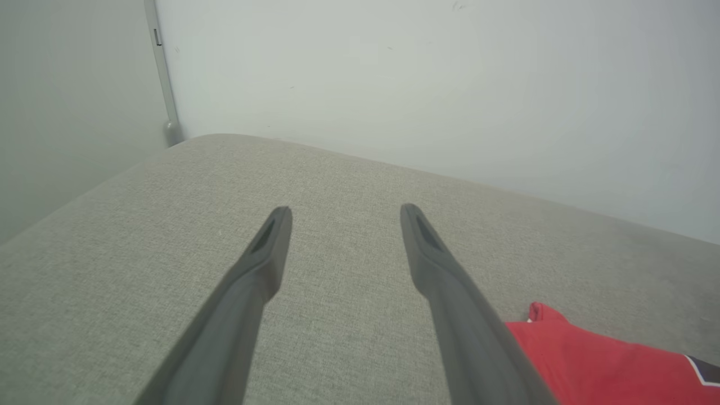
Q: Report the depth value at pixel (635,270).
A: 31.5 cm from the camera.
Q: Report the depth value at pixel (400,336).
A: 21.3 cm from the camera.
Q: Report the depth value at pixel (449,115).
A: 61.0 cm from the camera.
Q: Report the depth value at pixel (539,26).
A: 49.7 cm from the camera.
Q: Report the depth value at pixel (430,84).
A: 58.7 cm from the camera.
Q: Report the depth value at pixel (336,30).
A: 57.7 cm from the camera.
